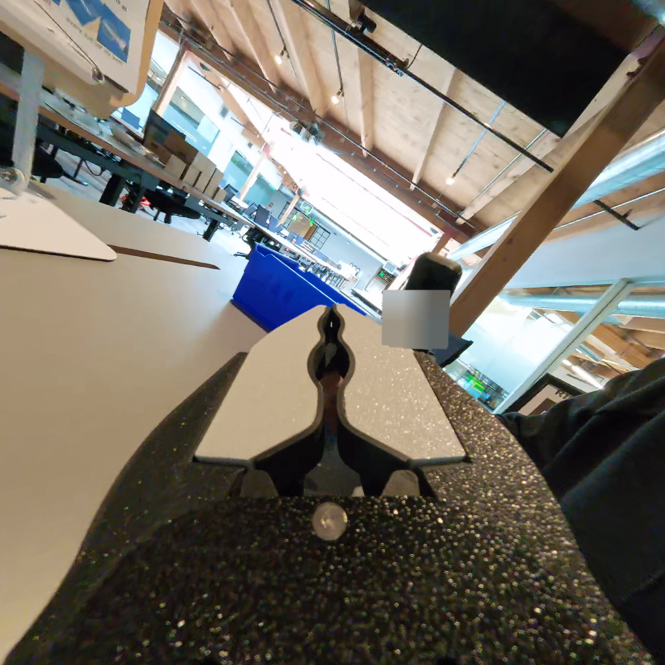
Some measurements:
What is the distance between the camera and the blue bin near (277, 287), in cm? That's 45.1cm.
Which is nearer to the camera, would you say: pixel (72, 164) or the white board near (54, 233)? The white board near (54, 233) is nearer the lens.
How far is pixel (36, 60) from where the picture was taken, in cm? About 28.0cm.
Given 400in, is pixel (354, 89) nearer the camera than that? yep
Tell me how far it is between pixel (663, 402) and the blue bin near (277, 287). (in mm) It comes to 468mm.
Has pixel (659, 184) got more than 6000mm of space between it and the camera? nope
